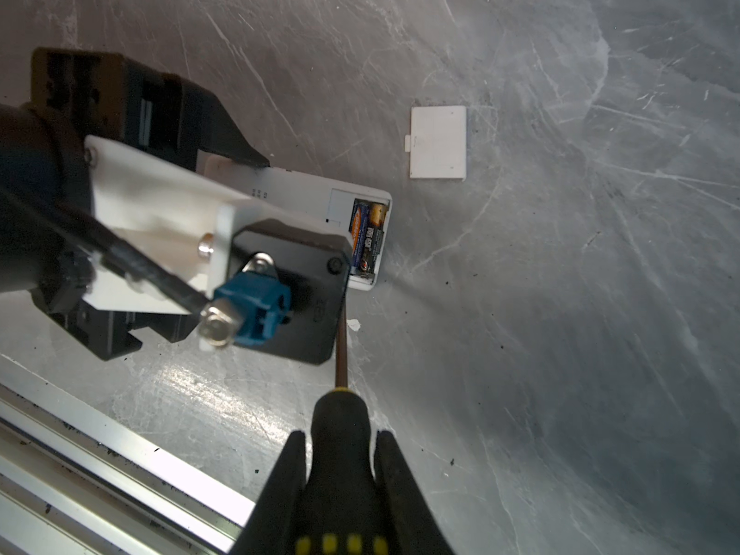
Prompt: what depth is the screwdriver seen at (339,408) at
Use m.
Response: 0.096 m

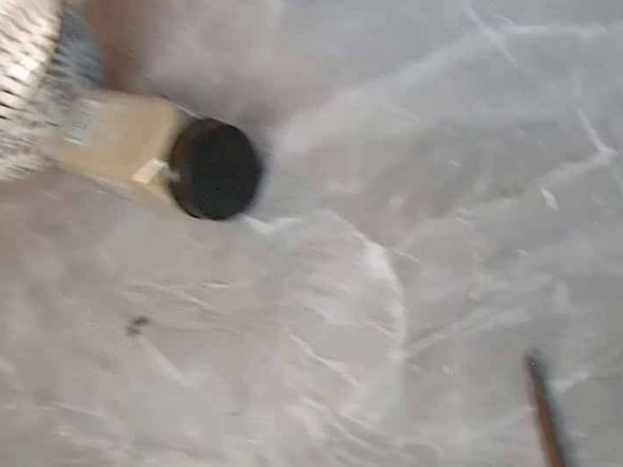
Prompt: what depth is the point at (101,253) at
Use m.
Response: 0.370 m

